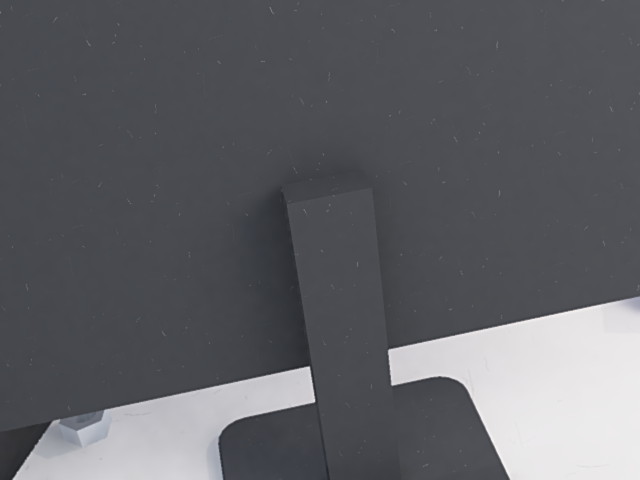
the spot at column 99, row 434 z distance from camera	33.5 inches
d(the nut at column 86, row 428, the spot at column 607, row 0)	21.6 inches
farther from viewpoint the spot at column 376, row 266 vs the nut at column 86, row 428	The nut at column 86, row 428
